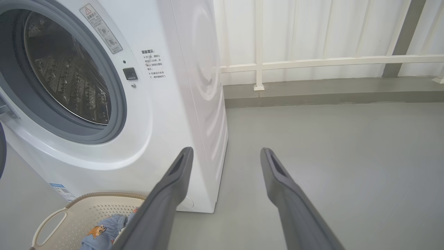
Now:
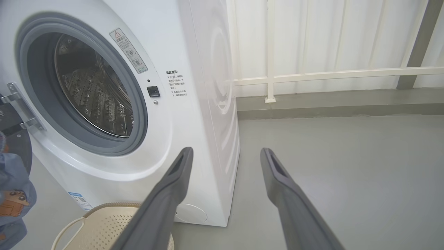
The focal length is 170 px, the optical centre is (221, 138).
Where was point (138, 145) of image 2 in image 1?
[118, 132]
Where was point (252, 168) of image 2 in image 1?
[239, 156]
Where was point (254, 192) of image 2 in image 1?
[241, 179]
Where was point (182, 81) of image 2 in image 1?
[159, 61]
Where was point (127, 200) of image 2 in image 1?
[110, 189]
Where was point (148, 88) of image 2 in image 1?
[124, 70]
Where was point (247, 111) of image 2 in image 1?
[235, 99]
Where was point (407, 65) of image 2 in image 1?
[393, 53]
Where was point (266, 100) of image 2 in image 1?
[255, 87]
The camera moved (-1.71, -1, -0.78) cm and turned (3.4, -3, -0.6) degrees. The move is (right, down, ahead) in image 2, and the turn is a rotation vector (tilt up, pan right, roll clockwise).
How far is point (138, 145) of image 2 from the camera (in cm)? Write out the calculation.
In image 1: (118, 132)
Lens distortion: small
Without the rotation = (118, 132) rotated by (-3.4, 3, 0.6) degrees = (130, 141)
Disparity in x = 130 - 138 = -8 px, too small to triangulate
Estimated depth ~ 43.8 cm
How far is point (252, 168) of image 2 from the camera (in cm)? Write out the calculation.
In image 1: (239, 156)
Lens distortion: small
Without the rotation = (239, 156) rotated by (-3.4, 3, 0.6) degrees = (248, 167)
Disparity in x = 248 - 252 = -4 px, too small to triangulate
Estimated depth ~ 78.4 cm
